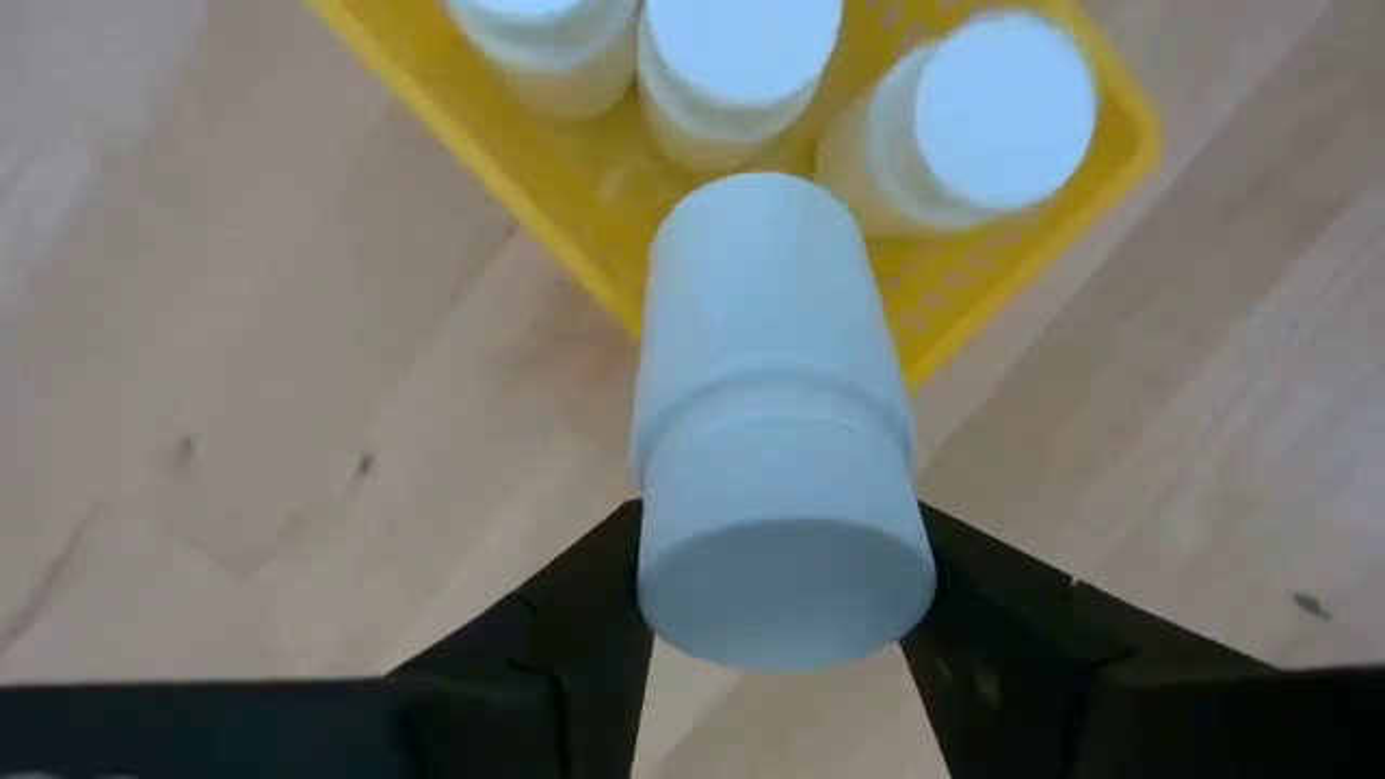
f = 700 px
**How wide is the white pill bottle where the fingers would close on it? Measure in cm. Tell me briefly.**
To grasp the white pill bottle, the gripper must open about 3.7 cm.

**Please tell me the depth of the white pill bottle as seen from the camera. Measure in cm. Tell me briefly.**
In this image, the depth of the white pill bottle is roughly 8.4 cm.

